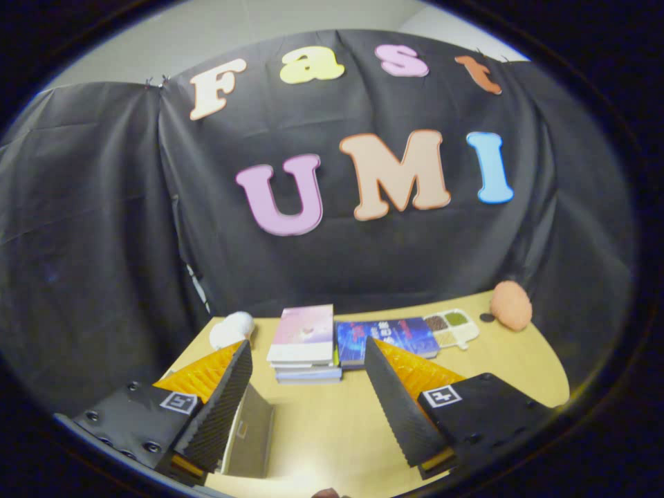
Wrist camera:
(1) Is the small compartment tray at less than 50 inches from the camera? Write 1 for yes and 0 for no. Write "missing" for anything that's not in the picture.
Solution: 1
